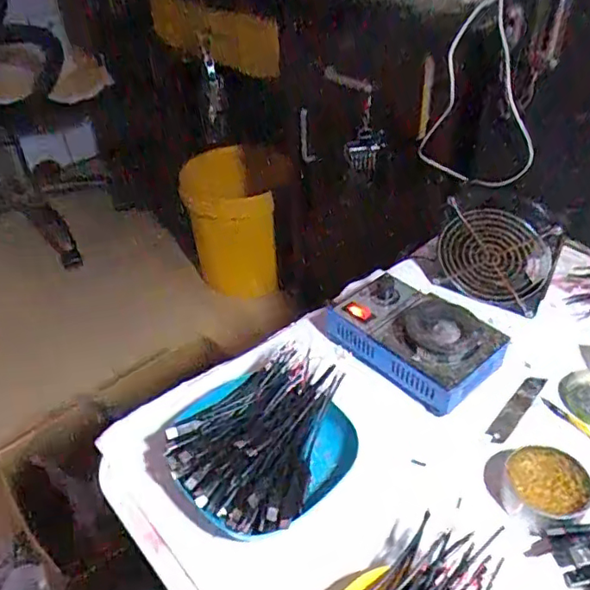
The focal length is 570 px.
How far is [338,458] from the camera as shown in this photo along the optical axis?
0.48 m

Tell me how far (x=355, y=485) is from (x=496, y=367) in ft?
0.58

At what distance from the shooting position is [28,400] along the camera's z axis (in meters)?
1.12

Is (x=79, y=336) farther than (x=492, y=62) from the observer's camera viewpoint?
Yes

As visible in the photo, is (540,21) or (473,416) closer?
(473,416)

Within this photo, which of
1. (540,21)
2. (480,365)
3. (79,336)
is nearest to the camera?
(480,365)

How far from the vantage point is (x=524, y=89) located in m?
0.68

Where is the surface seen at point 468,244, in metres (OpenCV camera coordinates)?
(0.186, -0.054, 0.614)

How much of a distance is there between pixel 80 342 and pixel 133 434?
69.4 cm

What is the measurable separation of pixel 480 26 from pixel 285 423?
0.49 m

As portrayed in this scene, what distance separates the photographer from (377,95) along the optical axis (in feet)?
2.46

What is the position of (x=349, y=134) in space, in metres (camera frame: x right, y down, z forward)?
(0.076, -0.222, 0.794)

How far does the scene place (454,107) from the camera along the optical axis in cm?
70.3

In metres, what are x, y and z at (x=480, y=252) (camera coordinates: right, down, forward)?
(0.199, -0.046, 0.612)

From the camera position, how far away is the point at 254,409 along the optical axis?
0.48 metres

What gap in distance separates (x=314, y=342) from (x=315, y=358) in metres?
0.01

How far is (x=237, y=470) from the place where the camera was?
0.44m

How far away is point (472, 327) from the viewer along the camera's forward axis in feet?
1.69

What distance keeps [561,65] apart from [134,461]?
2.007 feet

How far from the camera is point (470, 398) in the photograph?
1.716 ft

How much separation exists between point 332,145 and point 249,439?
0.49m

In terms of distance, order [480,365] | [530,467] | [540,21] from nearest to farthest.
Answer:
[530,467]
[480,365]
[540,21]
